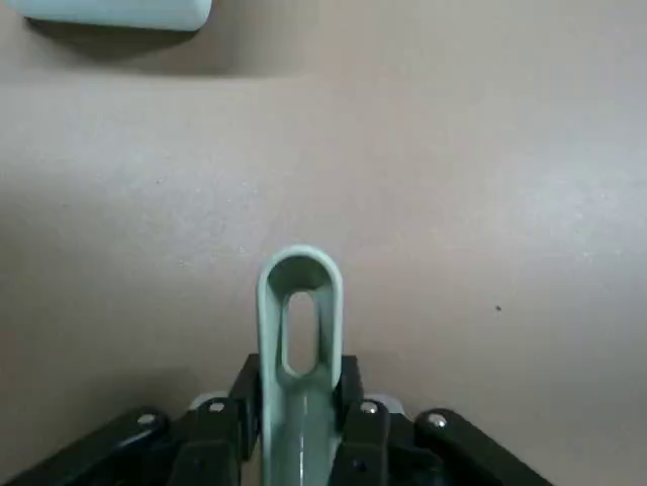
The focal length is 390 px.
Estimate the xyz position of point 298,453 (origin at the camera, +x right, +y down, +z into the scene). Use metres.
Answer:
(-0.010, 0.075, 0.143)

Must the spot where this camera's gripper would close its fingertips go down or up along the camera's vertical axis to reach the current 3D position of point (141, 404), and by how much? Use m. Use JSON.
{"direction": "down", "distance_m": 0.036}

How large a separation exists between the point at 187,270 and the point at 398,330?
133 millimetres

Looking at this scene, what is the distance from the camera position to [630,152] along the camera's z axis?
286mm

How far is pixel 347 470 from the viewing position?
77 millimetres

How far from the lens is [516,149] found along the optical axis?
28.0 cm

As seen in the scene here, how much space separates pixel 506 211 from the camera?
0.266m

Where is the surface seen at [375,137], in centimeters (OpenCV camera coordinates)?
(3.5, -7.8, 27.4)

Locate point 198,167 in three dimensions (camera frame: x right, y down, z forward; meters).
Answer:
(-0.083, -0.053, 0.257)

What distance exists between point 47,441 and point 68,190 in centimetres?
14.5

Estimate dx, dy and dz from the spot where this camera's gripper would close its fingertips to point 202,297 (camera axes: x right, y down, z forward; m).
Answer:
(-0.065, -0.022, 0.078)

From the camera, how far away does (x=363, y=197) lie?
26.0 cm

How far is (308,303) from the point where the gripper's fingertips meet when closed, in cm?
8.5

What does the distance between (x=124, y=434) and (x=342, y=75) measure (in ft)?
0.865

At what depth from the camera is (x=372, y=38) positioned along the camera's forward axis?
297 millimetres

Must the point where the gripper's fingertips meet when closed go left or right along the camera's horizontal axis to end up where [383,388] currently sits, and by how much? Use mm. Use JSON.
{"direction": "right", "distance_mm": 42}

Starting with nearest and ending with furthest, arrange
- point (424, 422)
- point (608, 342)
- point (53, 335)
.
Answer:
point (424, 422) → point (53, 335) → point (608, 342)

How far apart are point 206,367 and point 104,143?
0.528ft

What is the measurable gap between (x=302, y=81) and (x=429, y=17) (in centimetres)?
11.9

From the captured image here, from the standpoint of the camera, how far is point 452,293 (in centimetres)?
24.7

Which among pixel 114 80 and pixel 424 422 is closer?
pixel 424 422

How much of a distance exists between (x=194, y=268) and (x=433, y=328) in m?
0.150

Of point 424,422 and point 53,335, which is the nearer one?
point 424,422

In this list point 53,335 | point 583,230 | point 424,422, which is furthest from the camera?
point 583,230

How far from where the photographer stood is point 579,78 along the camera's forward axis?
0.989ft

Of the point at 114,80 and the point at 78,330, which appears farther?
the point at 114,80

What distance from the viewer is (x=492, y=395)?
0.759 ft
